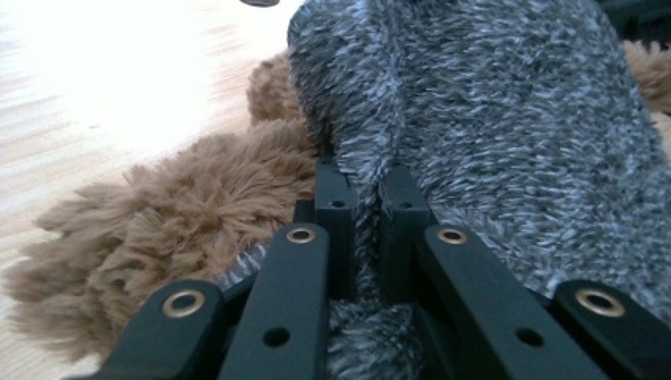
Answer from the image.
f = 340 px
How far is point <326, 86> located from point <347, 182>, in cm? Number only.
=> 3.2
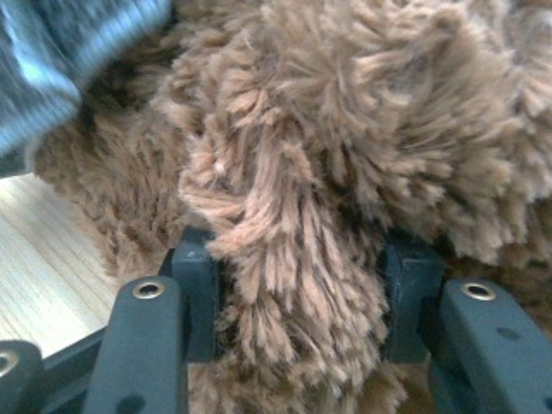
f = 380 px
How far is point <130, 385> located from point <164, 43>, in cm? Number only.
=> 9.3
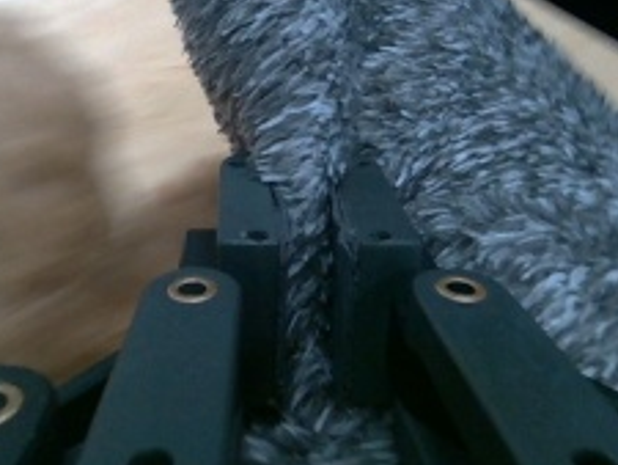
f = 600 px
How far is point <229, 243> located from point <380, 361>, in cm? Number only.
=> 2.8
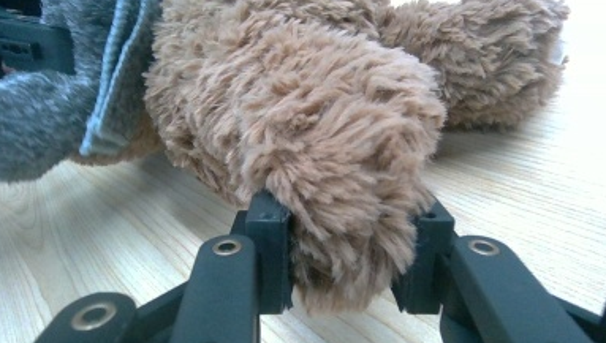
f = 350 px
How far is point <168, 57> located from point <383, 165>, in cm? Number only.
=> 11.6
